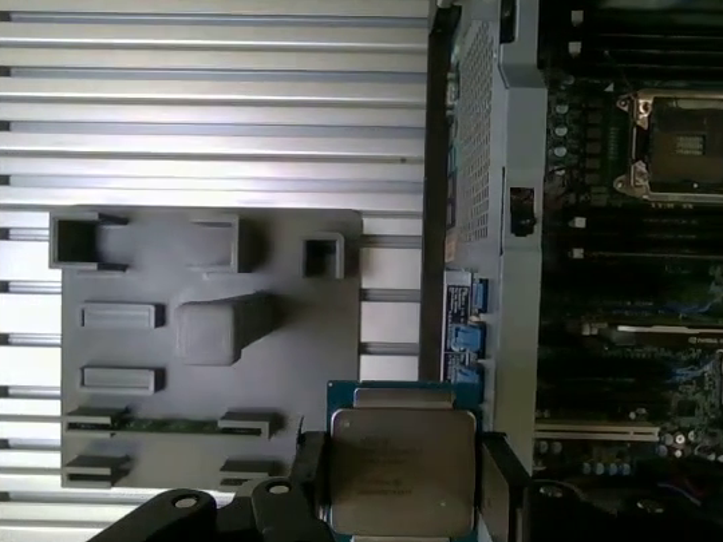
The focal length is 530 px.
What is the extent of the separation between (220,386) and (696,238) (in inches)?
13.87

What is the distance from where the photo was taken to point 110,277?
38.3 cm

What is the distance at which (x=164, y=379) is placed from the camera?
383 millimetres

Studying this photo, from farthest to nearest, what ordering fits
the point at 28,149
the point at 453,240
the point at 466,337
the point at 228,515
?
the point at 28,149
the point at 453,240
the point at 466,337
the point at 228,515

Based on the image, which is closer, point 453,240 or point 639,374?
point 453,240

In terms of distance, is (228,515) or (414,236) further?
(414,236)

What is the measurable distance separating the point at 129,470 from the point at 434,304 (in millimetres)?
255

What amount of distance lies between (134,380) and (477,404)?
0.29m

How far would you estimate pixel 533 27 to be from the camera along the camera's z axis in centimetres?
23.1

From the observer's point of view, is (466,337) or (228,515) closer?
(228,515)

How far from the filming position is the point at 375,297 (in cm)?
38.8

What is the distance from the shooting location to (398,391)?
0.526 feet

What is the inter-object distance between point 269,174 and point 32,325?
21.1 cm

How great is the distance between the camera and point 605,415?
14.23 inches

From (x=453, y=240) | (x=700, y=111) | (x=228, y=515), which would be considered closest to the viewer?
(x=228, y=515)

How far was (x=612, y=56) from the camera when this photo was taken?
0.36 metres

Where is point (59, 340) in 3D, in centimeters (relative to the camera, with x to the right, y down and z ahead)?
(-22.6, 5.2, 39.1)

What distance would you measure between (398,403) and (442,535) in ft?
0.14

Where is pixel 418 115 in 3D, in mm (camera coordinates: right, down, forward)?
(41, -112, 387)

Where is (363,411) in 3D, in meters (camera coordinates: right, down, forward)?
(0.001, 0.042, 0.155)

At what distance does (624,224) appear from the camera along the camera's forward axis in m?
0.36

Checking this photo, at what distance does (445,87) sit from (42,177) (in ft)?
0.98

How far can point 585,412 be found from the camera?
362 millimetres
